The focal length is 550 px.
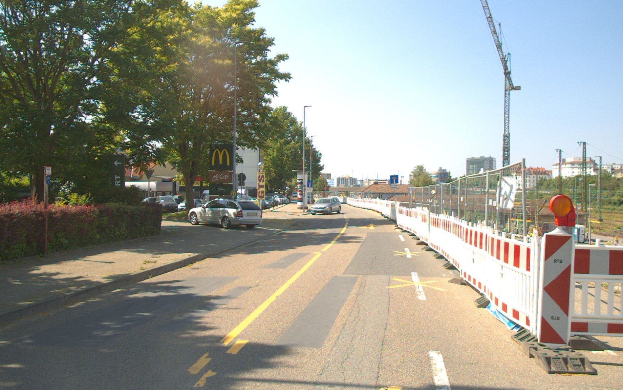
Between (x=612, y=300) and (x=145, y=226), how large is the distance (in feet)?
48.8

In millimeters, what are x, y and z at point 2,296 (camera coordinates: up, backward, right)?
(-1471, -8395, -4711)

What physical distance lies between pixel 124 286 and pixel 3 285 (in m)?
1.95

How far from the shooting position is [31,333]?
21.8 feet

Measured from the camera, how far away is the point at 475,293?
8965 mm

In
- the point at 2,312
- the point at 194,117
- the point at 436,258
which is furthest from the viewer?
the point at 194,117

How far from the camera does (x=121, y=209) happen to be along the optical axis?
17.1 metres

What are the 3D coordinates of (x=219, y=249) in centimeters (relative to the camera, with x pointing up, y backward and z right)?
(-159, -1681, -281)

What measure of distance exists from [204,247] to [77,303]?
8835mm

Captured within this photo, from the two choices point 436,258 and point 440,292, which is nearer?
point 440,292

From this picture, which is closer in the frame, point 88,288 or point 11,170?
point 88,288

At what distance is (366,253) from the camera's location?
15.2 m

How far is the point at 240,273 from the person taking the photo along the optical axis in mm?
11531

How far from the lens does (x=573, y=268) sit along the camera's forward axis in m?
5.58

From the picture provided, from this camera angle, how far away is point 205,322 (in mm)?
6946

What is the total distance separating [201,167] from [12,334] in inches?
1122

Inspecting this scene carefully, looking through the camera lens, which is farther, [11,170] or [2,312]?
[11,170]

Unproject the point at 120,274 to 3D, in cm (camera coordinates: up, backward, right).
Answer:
(-148, -1068, -372)

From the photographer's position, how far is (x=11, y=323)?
704cm

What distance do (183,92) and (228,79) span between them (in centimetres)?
305

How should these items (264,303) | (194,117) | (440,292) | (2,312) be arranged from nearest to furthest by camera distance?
(2,312)
(264,303)
(440,292)
(194,117)

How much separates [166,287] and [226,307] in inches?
88.8

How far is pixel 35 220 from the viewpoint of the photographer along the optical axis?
12.6 m
